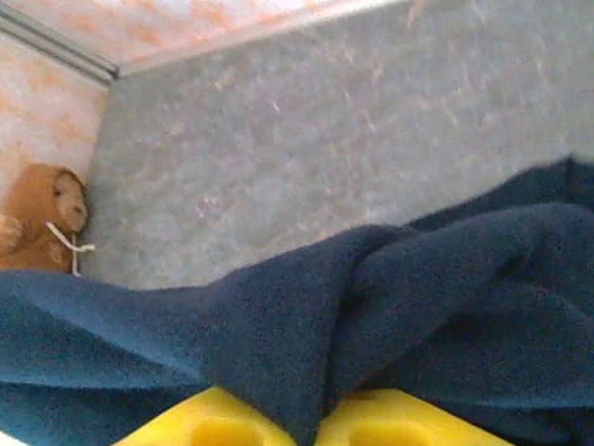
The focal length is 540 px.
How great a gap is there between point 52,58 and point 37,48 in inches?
1.15

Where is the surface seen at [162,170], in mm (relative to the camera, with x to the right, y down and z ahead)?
(-185, -73, 737)

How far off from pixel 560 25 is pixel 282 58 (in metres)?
0.321

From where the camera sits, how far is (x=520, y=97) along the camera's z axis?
0.462 m

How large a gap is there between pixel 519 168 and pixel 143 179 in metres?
0.513

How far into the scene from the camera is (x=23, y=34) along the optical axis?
79.7 centimetres

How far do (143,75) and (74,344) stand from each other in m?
0.787

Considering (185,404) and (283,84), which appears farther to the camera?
(283,84)

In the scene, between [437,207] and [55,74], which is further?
[55,74]

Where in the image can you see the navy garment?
(416,307)

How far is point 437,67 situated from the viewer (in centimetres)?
51.9

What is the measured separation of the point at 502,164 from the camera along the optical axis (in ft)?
1.502

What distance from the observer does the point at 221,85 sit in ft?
2.330

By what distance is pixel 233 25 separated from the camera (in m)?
0.734

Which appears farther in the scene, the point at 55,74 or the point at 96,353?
the point at 55,74

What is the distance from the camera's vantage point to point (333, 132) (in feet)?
1.892

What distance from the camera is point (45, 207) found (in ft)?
2.474

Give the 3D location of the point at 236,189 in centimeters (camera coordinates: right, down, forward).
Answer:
(-7.3, -4.1, 64.3)

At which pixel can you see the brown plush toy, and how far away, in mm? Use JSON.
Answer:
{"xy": [40, 218], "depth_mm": 749}
